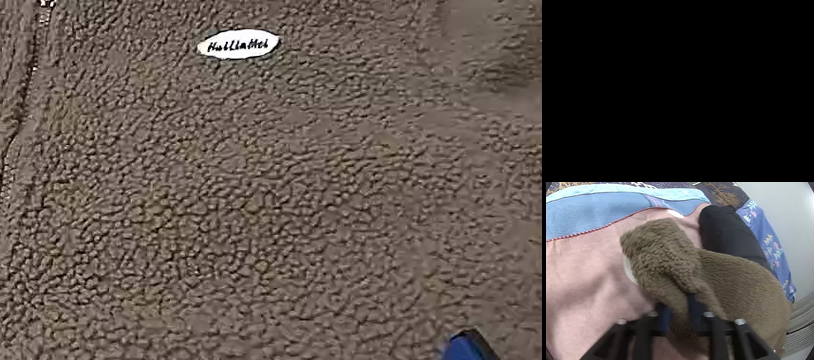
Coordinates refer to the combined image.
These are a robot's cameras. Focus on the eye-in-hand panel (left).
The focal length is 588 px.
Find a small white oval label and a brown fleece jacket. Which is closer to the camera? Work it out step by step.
Small white oval label: pixel (238, 46), depth ≈ 30.4 cm
Brown fleece jacket: pixel (224, 178), depth ≈ 24.1 cm
Comparison: 24.1 < 30.4
Closer to the camera: brown fleece jacket
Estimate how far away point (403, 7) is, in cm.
30.1
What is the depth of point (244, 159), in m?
0.25
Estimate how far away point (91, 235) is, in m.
0.22
